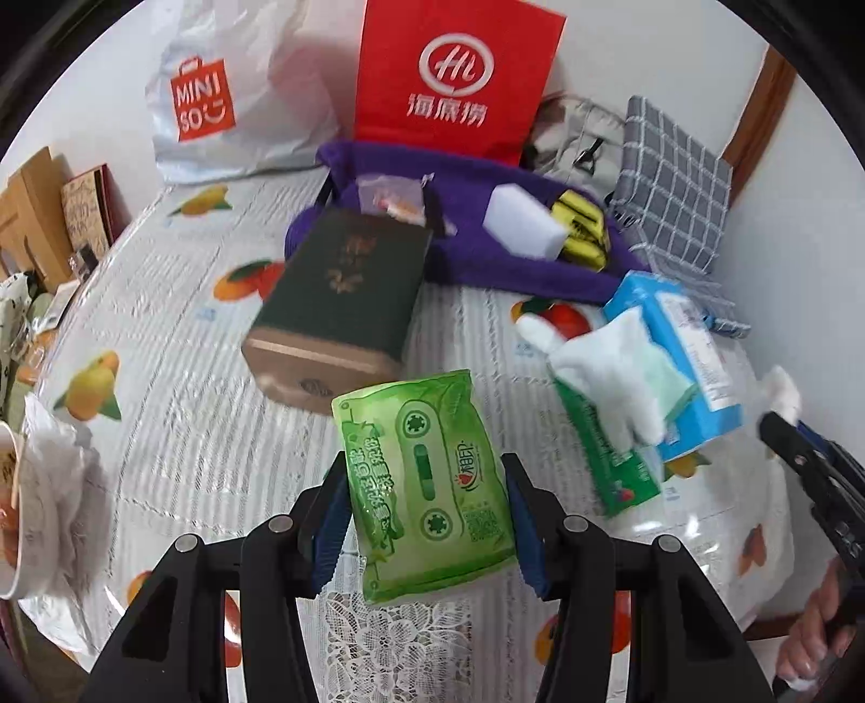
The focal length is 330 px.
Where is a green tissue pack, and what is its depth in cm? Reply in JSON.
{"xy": [431, 511], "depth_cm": 9.7}
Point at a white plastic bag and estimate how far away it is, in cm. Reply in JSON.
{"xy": [226, 123], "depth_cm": 22.6}
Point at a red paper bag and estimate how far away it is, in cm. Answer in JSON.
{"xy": [464, 96], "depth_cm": 29.3}
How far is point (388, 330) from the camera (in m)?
0.154
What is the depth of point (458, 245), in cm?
24.0
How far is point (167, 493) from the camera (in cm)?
14.3
